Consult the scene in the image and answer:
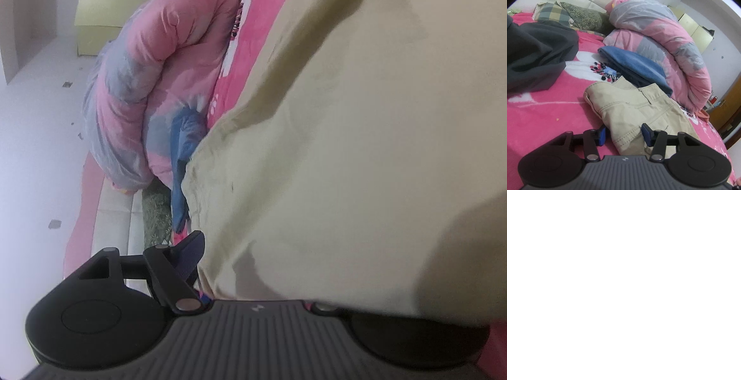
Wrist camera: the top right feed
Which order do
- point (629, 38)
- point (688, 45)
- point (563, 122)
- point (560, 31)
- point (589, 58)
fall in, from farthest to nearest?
1. point (629, 38)
2. point (688, 45)
3. point (589, 58)
4. point (560, 31)
5. point (563, 122)

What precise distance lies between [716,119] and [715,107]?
1.026 ft

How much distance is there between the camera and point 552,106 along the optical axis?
121 mm

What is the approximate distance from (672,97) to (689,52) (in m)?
0.244

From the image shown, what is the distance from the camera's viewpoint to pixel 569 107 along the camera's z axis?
0.141 meters

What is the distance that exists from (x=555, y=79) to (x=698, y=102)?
0.617m

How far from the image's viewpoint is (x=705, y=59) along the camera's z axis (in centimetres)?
178.1

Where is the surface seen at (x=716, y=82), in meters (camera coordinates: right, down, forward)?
(2.060, -0.382, 1.773)

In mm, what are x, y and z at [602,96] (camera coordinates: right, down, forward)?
(-30, -4, 143)

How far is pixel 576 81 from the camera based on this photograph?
192mm

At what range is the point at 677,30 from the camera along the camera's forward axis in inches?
16.69

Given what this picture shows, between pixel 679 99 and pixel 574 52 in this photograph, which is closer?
pixel 574 52

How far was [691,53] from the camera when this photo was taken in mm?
414

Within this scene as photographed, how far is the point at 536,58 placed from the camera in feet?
0.323

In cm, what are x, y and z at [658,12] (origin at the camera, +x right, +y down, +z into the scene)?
(19.6, -50.0, 45.6)

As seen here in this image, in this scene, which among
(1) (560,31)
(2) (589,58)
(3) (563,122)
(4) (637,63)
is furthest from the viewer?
(4) (637,63)

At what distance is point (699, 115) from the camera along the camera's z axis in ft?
2.130

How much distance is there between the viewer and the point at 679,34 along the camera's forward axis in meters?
0.418

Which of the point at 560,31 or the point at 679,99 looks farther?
the point at 679,99

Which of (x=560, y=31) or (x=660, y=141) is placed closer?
(x=660, y=141)

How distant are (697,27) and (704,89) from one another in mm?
1863

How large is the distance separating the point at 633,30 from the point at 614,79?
38.3cm

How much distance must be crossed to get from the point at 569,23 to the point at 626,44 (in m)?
0.319
